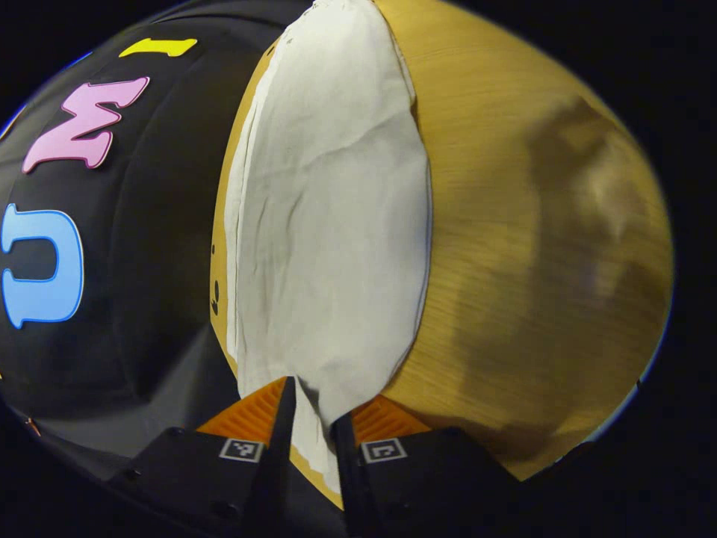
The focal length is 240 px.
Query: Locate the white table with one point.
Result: I can't find the white table in this picture.
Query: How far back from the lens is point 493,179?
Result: 7.6 cm
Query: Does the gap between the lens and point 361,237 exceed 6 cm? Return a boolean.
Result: True
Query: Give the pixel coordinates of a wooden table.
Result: 509,262
